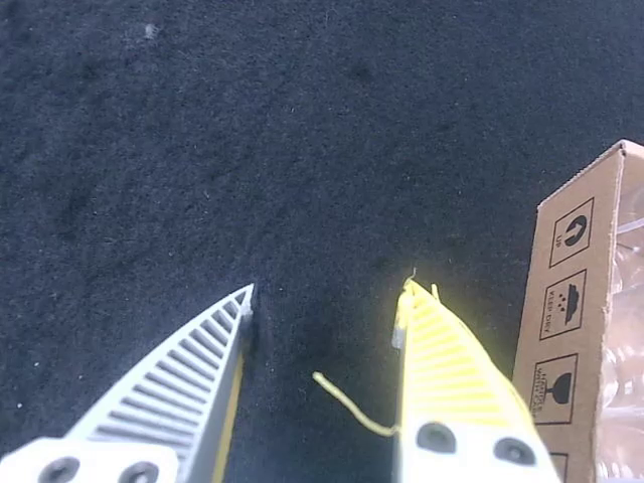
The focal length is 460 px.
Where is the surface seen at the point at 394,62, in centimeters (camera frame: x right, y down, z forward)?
(4.5, -9.2, 24.5)

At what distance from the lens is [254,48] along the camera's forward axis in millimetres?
233

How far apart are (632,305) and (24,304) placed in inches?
9.67

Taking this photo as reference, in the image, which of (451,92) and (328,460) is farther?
(451,92)

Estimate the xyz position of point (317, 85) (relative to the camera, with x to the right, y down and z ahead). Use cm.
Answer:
(0.3, -7.6, 23.0)

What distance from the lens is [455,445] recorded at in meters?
0.075

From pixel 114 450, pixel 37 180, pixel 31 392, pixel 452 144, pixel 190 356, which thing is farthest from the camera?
pixel 452 144

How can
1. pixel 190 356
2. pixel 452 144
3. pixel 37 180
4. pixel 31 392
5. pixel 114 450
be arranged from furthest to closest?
pixel 452 144
pixel 37 180
pixel 31 392
pixel 190 356
pixel 114 450

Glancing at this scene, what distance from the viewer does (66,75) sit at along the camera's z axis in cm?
20.8

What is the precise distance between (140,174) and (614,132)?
0.250 metres

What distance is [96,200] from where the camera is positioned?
0.612 feet

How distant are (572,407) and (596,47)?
24.5cm

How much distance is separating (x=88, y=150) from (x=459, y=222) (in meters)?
0.166

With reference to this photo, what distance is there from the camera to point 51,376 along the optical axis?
0.159 meters

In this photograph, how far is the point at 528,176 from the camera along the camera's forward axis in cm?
22.9

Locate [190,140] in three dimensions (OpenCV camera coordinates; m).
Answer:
(-0.054, -0.043, 0.205)

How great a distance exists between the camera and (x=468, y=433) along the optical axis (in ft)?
0.251

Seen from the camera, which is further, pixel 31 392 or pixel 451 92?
pixel 451 92

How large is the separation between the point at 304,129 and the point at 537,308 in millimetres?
128

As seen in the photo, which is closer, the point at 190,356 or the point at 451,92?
the point at 190,356

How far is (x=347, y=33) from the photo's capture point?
0.815 ft

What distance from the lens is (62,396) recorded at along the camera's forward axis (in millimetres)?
157
